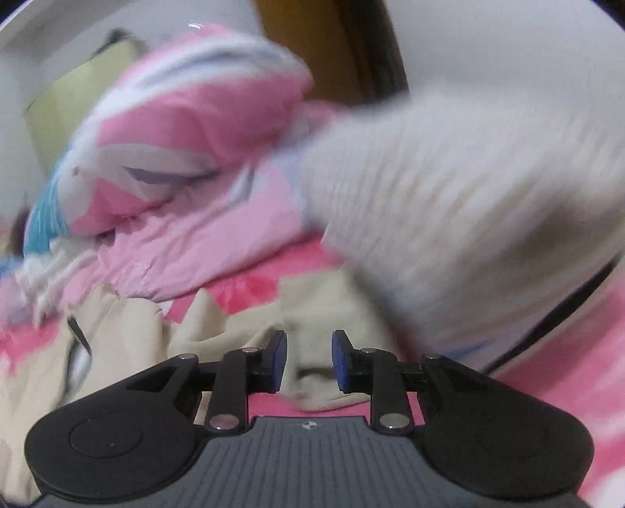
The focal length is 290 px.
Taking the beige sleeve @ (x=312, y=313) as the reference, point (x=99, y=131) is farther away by 18.8 centimeters.
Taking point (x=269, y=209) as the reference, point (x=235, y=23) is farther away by 121.9 centimeters.
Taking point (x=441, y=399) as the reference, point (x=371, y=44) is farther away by 152.7 centimeters.
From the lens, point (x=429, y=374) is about 7.7 centimeters away.
